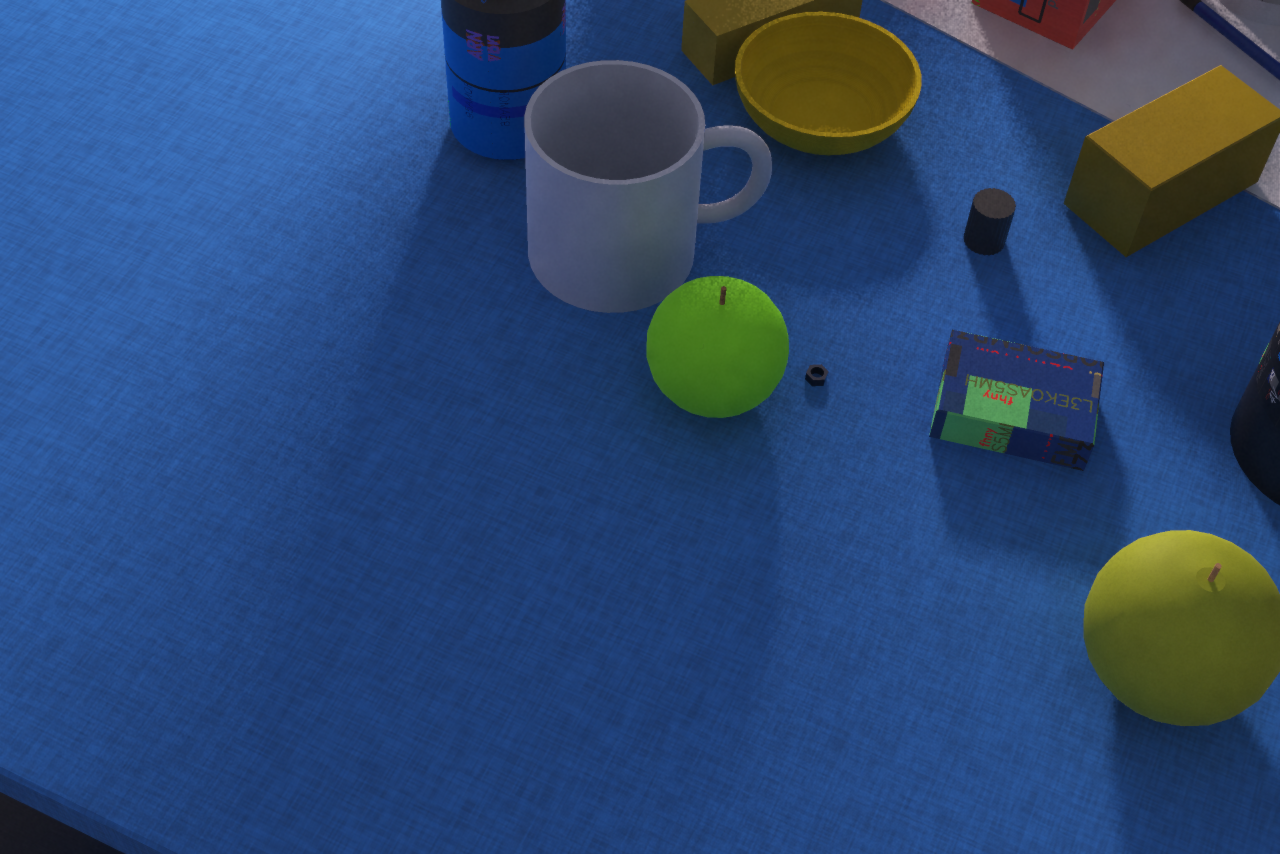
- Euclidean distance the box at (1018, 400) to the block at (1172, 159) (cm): 16
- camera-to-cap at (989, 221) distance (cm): 87
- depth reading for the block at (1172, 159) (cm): 86
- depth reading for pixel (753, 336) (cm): 77
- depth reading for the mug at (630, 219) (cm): 80
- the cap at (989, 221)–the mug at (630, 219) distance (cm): 19
